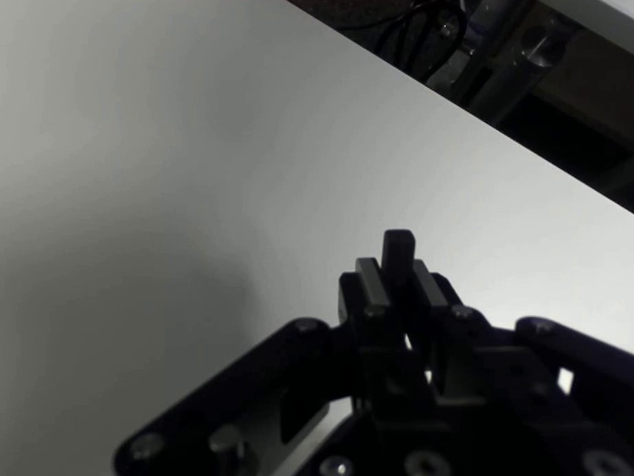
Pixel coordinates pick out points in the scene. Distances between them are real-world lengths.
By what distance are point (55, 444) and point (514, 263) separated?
0.28m

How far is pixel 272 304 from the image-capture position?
27.6 centimetres

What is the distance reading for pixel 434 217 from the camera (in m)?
0.30

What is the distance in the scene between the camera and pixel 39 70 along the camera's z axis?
0.985 feet

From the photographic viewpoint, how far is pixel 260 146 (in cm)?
30.0

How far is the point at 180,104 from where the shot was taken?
303mm

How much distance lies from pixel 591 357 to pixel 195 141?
250 millimetres

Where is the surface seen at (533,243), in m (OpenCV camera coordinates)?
(0.135, 0.003, 0.299)

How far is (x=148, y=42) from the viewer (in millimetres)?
312

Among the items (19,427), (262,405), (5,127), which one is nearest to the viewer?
(262,405)

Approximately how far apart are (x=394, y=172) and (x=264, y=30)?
133 mm

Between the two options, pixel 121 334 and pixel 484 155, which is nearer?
pixel 121 334

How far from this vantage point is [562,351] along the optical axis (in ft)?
0.38

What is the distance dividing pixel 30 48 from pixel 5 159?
0.08 metres

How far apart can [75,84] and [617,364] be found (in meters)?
0.32

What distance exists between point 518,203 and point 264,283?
169 mm

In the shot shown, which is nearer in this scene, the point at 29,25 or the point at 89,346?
the point at 89,346

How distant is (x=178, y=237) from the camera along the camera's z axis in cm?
28.1

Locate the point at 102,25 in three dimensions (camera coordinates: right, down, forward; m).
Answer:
(-0.145, -0.143, 0.312)

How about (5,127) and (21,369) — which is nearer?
(21,369)

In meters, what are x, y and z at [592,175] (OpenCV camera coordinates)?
(0.422, -0.096, 0.736)

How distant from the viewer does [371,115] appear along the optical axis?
311 mm

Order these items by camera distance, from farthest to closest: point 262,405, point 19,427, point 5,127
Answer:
point 5,127, point 19,427, point 262,405
